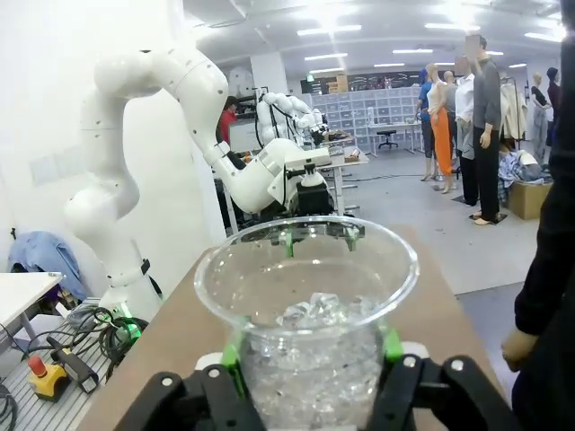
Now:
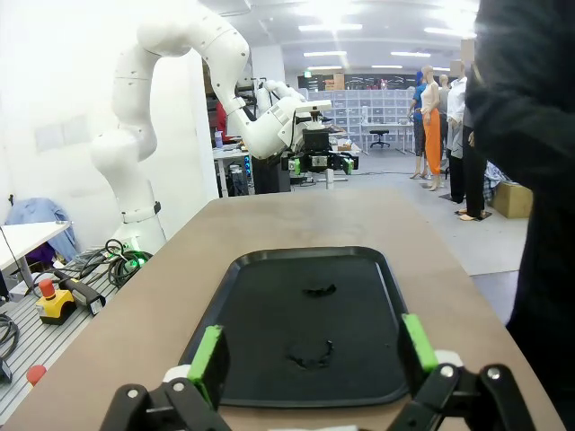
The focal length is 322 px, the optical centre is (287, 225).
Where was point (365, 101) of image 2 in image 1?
[370, 101]
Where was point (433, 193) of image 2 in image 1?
[445, 196]
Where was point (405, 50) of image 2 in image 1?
[407, 48]
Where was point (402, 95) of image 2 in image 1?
[407, 93]
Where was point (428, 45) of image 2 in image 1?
[430, 41]
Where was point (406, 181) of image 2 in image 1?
[417, 184]
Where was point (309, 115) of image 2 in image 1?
[303, 168]
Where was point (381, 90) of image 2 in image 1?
[385, 89]
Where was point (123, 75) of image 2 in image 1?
[88, 127]
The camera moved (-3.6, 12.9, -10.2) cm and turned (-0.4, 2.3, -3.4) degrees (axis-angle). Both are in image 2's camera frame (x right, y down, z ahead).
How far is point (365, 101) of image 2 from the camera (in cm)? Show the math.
Same point in image 1: (370, 101)
Lens distortion: too large to triangulate
Depth ≈ 528.0 cm
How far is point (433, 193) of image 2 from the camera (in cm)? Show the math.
Same point in image 1: (445, 196)
Lens distortion: too large to triangulate
Depth ≈ 368.9 cm
